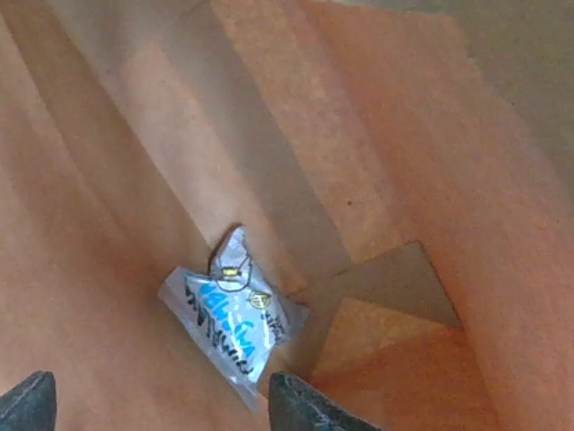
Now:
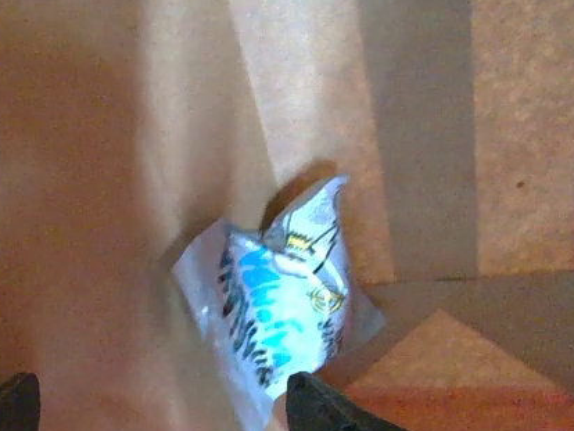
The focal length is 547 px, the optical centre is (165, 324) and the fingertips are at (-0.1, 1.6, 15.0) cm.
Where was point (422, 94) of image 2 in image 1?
[270, 169]
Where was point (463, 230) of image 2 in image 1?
[332, 240]
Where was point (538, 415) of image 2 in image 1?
[441, 349]
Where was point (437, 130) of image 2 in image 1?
[288, 187]
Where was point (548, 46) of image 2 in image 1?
[323, 128]
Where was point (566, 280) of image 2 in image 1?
[405, 251]
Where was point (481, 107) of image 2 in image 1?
[305, 167]
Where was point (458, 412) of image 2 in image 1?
[386, 366]
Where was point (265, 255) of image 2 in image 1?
[212, 284]
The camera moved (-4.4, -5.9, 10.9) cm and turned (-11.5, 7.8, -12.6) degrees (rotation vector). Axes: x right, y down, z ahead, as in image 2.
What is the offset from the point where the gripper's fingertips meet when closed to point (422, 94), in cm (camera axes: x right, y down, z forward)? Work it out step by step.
Match in image 1: (270, 169)
Lens distortion: small
With the camera's turn undone = (270, 169) rotated by (11.5, -7.8, 12.6) degrees = (245, 68)
Disparity in x = 245 − 422 = -177 px
Pixels from centre = 245 − 165 = 80 px
Depth = (focal length × move right − pixels from centre × move ahead) / disparity = (547 × (-4.4) − 80 × 10.9) / (-177) = (-2406.8 − 872) / (-177) = -3278.8 / (-177) = 18.5 cm
Right of the camera ≈ 8.8 cm
Down from the camera ≈ -7.9 cm
From the fingertips = (right, down, depth) − fingertips = (8.8, -7.9, 18.5) − (-0.1, 1.6, 15.0) = (8.9, -9.5, 3.5) cm
Is that point where the fingertips would close? no
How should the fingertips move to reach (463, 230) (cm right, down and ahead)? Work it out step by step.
Match in image 1: (332, 240)
Lens distortion: small
With the camera's turn undone = (332, 240) rotated by (11.5, -7.8, 12.6) degrees = (286, 160)
Disparity in x = 286 − 463 = -177 px
Pixels from centre = 286 − 165 = 121 px
Depth = (focal length × move right − pixels from centre × move ahead) / disparity = (547 × (-4.4) − 121 × 10.9) / (-177) = (-2406.8 − 1318.9) / (-177) = -3725.7 / (-177) = 21.0 cm
Right of the camera = (x − centre x) × depth / focal length = (463 − 165) × 21.0 / 547 = 11.4 cm
Down from the camera = (y − centre y) × depth / focal length = (230 − 324) × 21.0 / 547 = -3.6 cm
From the fingertips = (right, down, depth) − fingertips = (11.4, -3.6, 21.0) − (-0.1, 1.6, 15.0) = (11.5, -5.2, 6.0) cm
Is that point where the fingertips would close? no
